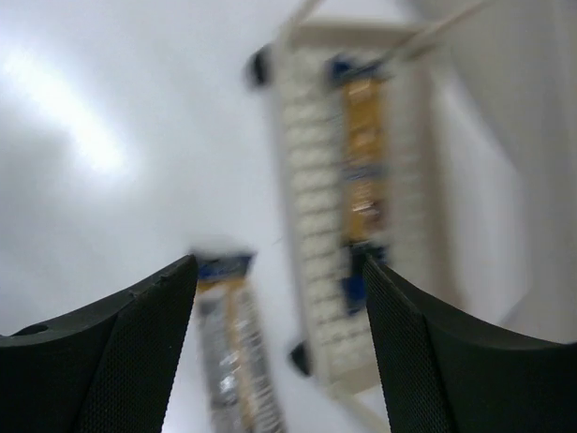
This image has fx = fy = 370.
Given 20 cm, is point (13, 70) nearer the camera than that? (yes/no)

no

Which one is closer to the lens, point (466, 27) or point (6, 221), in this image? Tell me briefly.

The nearer to the camera, of point (466, 27) and point (6, 221), is point (6, 221).

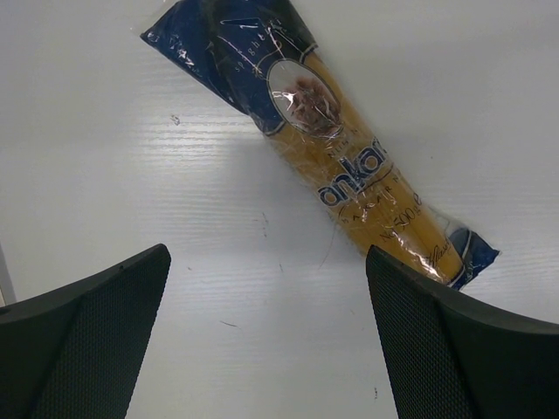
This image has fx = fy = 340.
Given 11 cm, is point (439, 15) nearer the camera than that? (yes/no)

no

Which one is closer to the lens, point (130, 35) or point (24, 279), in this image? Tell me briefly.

The nearer to the camera, of point (130, 35) and point (24, 279), is point (130, 35).

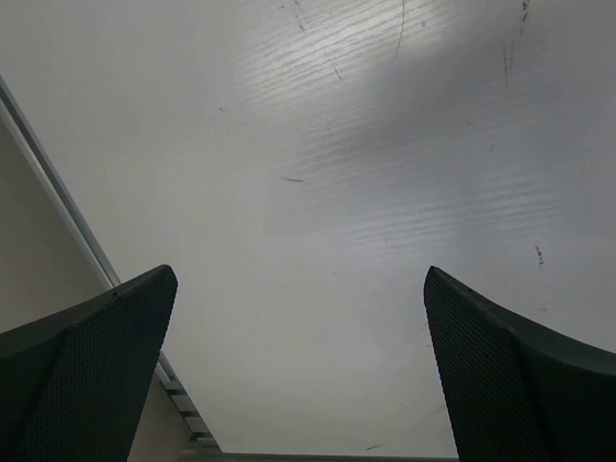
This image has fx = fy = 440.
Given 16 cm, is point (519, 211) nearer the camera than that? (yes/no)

no

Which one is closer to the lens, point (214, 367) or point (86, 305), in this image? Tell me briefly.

The nearer to the camera, of point (214, 367) and point (86, 305), is point (86, 305).

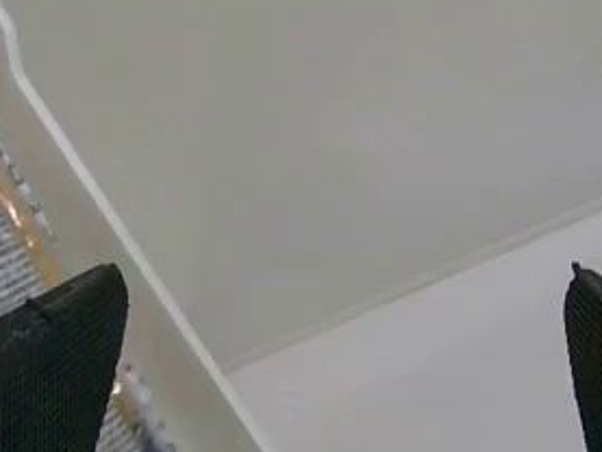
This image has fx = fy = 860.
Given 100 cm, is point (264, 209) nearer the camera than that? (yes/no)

yes

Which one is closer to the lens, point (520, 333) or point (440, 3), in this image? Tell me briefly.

The nearer to the camera, of point (520, 333) and point (440, 3), is point (440, 3).

